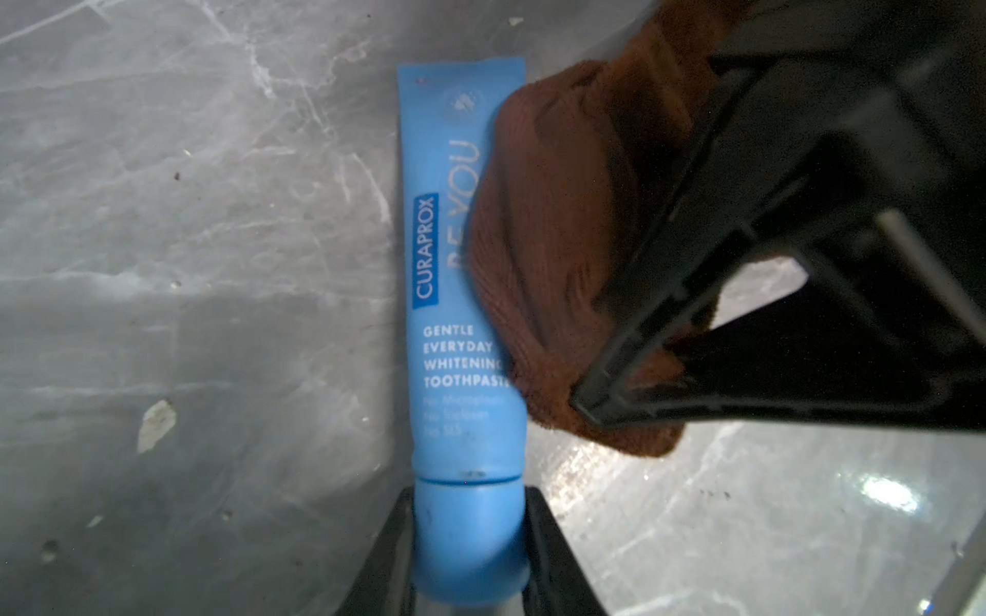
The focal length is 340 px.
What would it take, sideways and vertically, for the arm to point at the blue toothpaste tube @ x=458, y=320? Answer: 0.6 centimetres left and 4.5 centimetres up
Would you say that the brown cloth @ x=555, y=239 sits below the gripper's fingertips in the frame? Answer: no
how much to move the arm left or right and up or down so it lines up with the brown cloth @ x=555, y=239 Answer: 1.9 centimetres right and 6.4 centimetres up
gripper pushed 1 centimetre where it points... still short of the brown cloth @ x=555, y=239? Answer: yes
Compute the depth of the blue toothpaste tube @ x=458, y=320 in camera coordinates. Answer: about 9.0 centimetres
